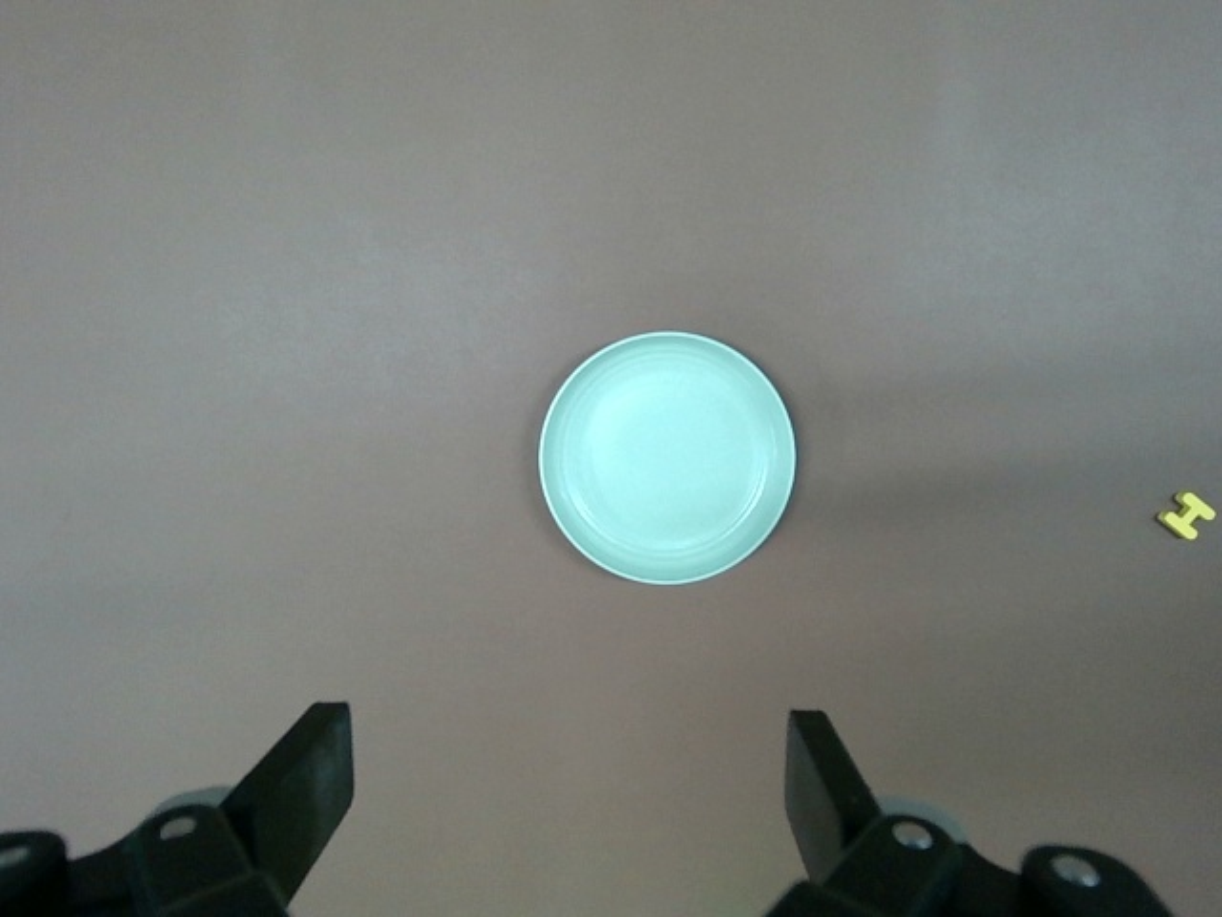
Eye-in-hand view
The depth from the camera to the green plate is 23.5 inches.
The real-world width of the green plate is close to 7.8 inches.
